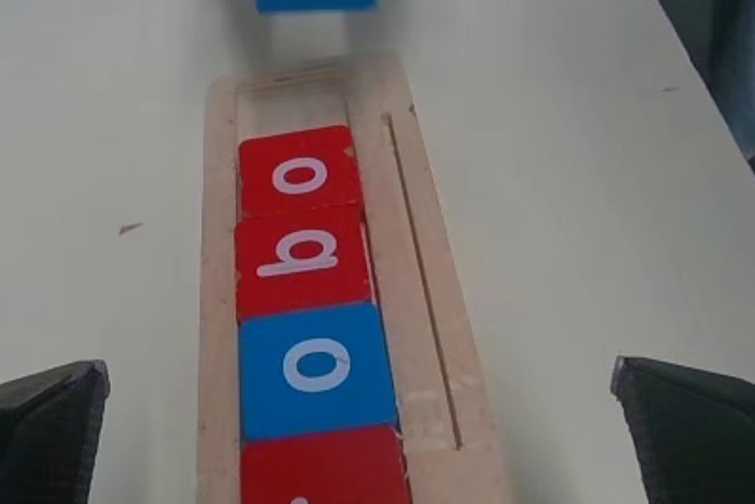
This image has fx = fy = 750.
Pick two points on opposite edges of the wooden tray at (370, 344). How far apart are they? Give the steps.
Real span ≈ 5.4 cm
Endpoints: (200, 369), (469, 331)
Span in pixels = √((469 − 200)² + (369 − 331)²) = 272 px
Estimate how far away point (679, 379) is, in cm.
8.9
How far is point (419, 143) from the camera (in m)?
0.184
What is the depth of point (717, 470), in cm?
8.0
